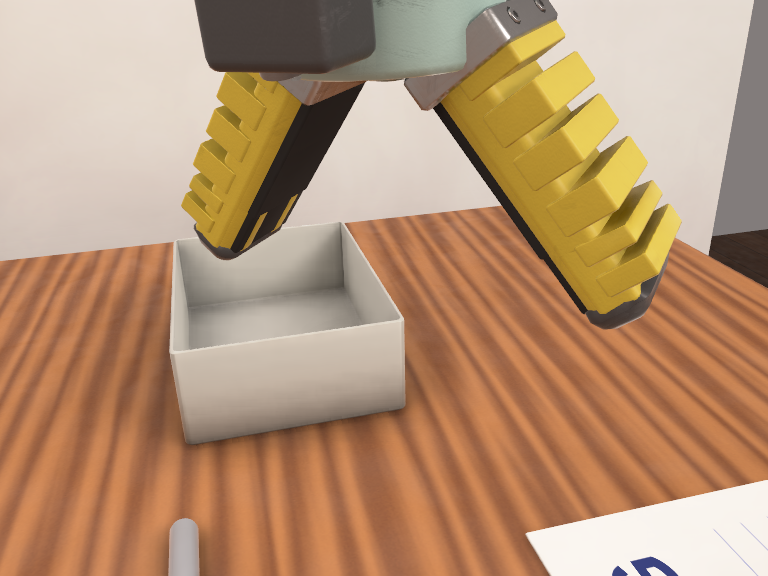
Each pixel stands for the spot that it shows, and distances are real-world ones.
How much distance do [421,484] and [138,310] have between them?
14.62 inches

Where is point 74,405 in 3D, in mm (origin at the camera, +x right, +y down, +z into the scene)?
(-238, 90, 541)

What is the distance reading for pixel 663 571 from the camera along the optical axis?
0.378 m

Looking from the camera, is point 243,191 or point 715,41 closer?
point 243,191

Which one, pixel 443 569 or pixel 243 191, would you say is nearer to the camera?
pixel 243 191

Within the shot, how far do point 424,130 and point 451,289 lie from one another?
42.8 cm

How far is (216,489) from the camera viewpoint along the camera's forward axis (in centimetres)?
45.0

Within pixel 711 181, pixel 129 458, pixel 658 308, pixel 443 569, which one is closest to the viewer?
pixel 443 569

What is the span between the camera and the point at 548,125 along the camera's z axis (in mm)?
174

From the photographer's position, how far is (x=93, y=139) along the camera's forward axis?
95.6 cm

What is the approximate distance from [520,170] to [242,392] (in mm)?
356

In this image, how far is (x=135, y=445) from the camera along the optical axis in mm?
493

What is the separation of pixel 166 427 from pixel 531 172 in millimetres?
417

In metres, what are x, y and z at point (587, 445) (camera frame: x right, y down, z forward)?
(0.139, 0.107, 0.480)

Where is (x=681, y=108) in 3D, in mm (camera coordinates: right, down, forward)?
(491, -296, 1163)

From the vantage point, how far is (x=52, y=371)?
58.8 cm

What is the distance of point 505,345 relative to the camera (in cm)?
60.7

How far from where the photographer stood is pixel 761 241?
2.791 m

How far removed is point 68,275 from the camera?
2.536 feet

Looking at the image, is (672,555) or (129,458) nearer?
(672,555)

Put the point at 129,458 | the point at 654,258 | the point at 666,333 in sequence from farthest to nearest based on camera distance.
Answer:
the point at 666,333, the point at 129,458, the point at 654,258

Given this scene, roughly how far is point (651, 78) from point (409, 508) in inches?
36.90

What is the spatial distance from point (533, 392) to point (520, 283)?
20.2 centimetres
